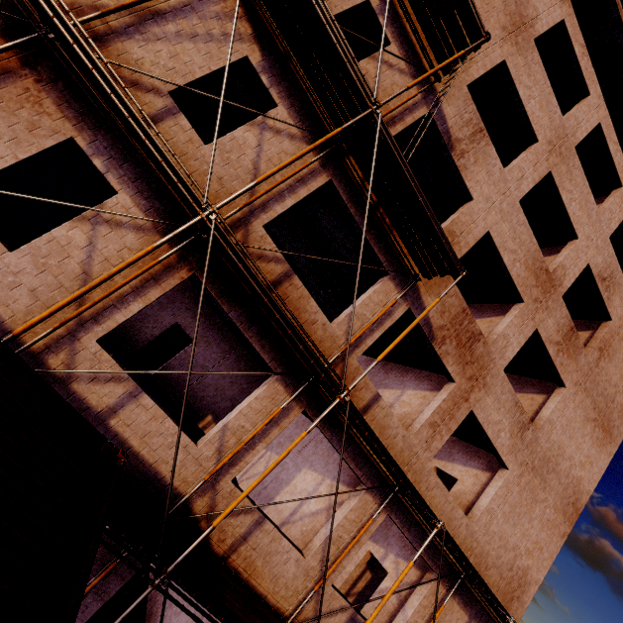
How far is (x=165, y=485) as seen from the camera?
21.0ft

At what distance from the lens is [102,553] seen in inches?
236

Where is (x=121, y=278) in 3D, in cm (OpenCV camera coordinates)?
(-363, -62, 606)

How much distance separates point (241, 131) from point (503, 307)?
35.5 feet

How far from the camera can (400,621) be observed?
8953 millimetres

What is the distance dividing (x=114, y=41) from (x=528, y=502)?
16990 mm

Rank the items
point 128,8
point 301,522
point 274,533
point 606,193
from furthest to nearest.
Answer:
point 606,193, point 301,522, point 274,533, point 128,8

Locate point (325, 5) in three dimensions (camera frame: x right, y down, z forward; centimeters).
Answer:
(25, -560, 581)

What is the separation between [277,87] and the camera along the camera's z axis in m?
7.26

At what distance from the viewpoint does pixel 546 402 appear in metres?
12.2

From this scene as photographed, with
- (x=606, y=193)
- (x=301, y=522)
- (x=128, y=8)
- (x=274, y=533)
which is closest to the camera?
(x=128, y=8)

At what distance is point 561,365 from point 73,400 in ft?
48.4

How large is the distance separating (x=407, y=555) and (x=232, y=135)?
534 inches

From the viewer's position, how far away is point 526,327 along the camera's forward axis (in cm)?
1084

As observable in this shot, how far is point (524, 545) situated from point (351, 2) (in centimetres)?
1733

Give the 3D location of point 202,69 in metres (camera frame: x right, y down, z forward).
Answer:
(-2.27, -5.03, 6.61)

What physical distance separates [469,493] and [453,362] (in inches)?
210

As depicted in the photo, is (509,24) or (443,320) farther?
(509,24)

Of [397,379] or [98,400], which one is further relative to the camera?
[397,379]

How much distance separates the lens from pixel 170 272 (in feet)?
21.0

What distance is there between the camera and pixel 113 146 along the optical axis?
5994 mm

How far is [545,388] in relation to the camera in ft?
41.9
